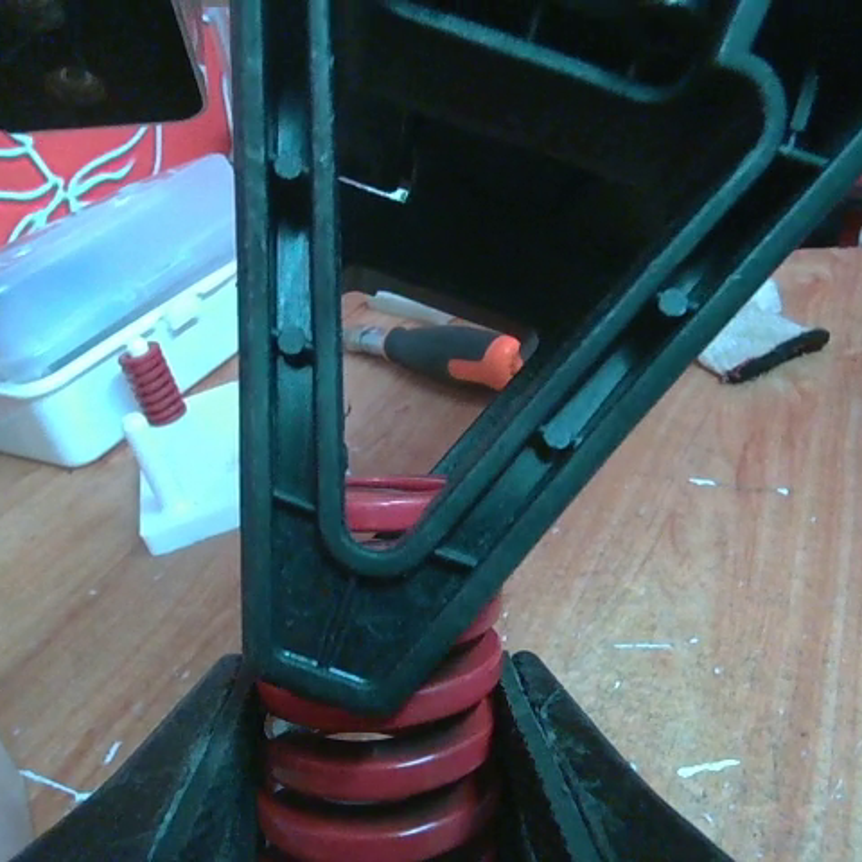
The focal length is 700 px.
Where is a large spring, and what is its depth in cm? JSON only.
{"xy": [395, 789], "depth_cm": 7.4}
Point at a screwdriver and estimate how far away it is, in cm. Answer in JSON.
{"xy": [453, 354], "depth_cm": 44.2}
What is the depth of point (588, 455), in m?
0.062
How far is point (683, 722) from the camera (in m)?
0.235
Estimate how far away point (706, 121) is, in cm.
6.1
